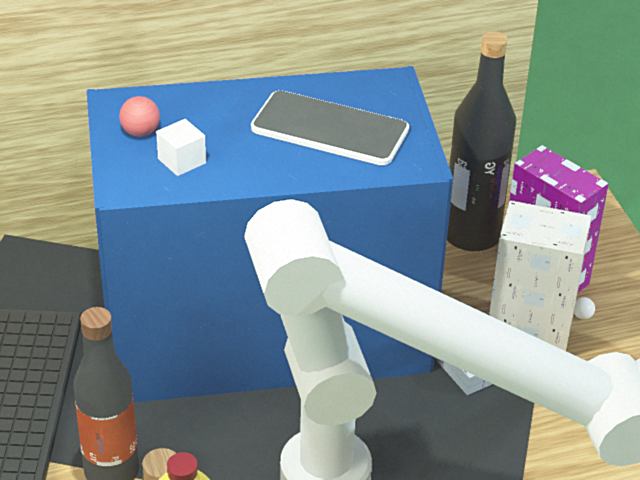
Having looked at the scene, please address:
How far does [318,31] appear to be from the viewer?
212.6 centimetres

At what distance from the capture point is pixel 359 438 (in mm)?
1662

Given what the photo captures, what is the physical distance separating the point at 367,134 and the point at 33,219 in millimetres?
736

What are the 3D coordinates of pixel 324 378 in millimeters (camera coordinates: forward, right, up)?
(1493, 4, -136)

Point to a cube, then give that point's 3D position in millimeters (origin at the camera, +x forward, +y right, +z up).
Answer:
[181,147], at (1568, -143, 96)

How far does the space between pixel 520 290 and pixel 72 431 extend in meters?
0.536

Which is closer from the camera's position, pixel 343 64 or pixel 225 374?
pixel 225 374

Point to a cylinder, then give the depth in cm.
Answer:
[156, 463], 163.2 cm

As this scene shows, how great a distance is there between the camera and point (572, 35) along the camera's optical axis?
3778 millimetres

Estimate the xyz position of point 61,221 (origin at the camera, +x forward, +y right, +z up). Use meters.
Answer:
(2.215, -0.378, 0.027)

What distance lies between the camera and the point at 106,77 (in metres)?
2.075

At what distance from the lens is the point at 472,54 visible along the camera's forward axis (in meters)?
2.233

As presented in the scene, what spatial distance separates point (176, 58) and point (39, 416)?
0.606m

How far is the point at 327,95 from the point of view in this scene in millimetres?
1701

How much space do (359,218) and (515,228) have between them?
0.216 meters

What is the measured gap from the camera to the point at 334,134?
5.360 feet

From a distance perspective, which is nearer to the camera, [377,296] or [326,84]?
[377,296]

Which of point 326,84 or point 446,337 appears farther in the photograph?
point 326,84

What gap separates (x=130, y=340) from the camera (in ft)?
5.482
